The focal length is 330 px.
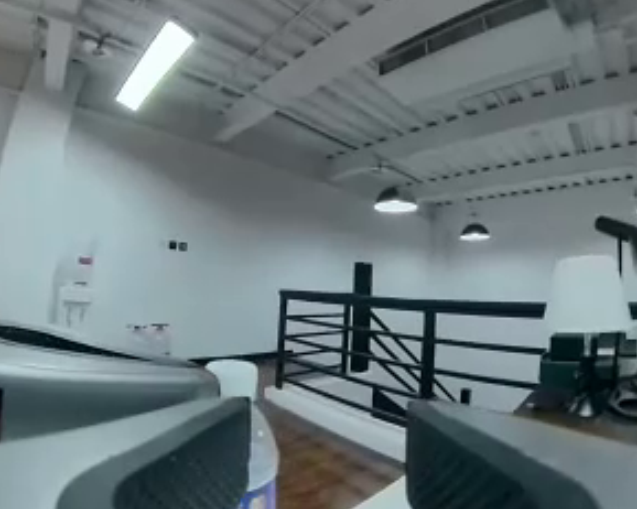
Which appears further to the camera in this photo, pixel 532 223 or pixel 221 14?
pixel 532 223

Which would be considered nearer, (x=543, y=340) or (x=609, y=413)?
(x=609, y=413)

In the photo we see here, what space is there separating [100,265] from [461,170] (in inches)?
184.41

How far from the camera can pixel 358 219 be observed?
190.19 inches

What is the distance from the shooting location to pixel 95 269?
2.73 m

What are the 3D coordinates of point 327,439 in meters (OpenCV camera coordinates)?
(0.057, 1.305, 2.193)

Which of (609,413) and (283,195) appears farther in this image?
(283,195)

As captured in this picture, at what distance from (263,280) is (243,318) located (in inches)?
19.19

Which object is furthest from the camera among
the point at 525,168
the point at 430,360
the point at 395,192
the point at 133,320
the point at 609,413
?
the point at 525,168

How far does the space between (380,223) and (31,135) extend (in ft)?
14.78

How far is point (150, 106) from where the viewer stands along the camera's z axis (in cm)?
297.0

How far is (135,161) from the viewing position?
2952 mm

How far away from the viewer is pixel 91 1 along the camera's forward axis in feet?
5.62

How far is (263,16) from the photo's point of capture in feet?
6.55

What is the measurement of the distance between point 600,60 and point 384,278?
395.4cm

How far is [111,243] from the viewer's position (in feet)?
9.27

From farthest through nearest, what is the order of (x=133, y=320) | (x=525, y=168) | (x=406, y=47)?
(x=525, y=168)
(x=133, y=320)
(x=406, y=47)

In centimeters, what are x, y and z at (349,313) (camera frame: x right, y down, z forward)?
(30.5, 59.6, 328.3)

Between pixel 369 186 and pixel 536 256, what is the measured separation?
109.43 inches

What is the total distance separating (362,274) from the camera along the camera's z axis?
3.44 m

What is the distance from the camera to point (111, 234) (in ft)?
9.27

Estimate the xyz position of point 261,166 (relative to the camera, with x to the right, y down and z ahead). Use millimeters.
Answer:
(-688, -1046, 3840)

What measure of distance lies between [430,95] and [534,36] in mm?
902
